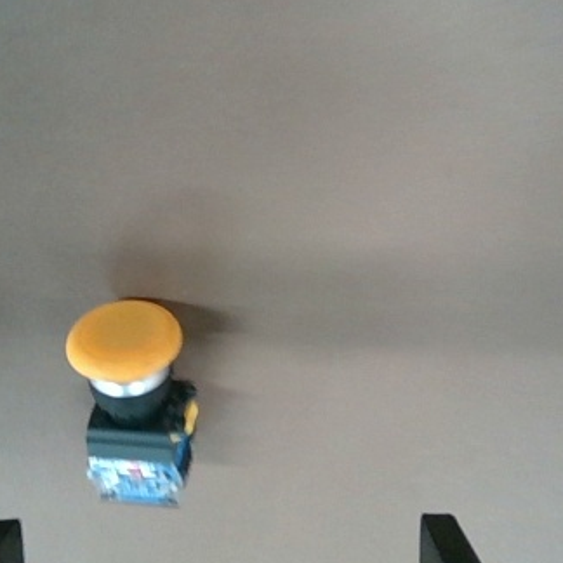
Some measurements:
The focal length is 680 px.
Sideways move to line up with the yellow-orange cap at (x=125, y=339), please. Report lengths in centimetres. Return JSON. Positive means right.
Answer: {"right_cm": -3.7}
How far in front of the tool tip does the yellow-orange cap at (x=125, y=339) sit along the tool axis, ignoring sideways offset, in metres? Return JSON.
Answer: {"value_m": 0.064}
